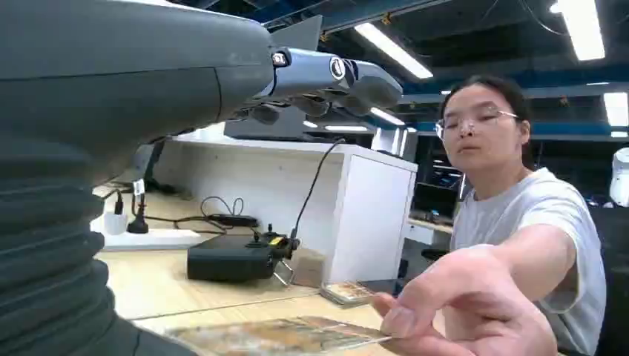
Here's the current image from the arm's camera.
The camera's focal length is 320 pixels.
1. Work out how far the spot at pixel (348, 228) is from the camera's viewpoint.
~55.7cm
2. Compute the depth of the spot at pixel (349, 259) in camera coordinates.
~56.2cm
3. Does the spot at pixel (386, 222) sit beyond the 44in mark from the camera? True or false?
false
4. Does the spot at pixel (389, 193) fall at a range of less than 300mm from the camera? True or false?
false
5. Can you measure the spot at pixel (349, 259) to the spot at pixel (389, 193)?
~15.3cm
